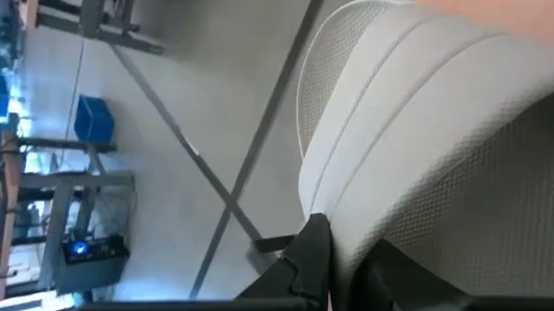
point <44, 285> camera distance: 2.982 m.
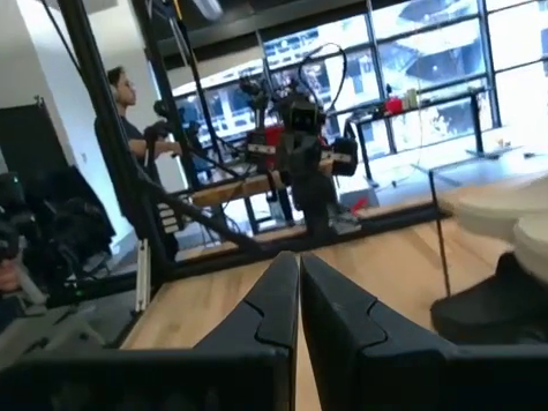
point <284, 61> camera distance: 3.598 m.
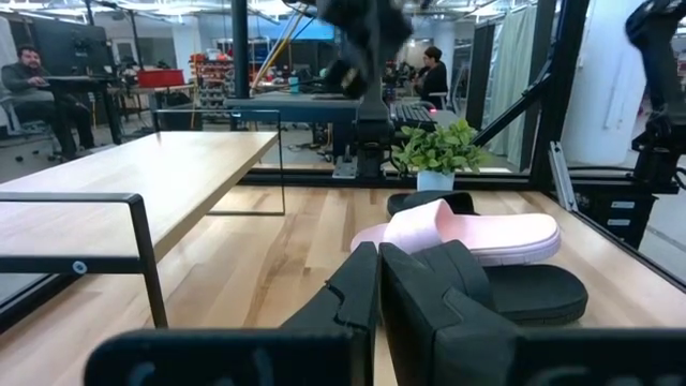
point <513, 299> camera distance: 0.339 m.
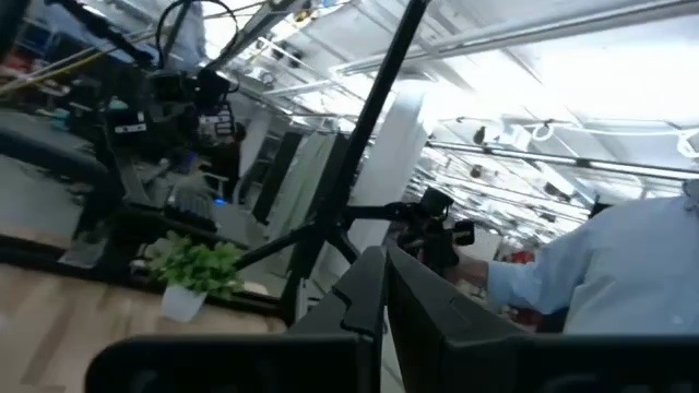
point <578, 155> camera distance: 4.410 m.
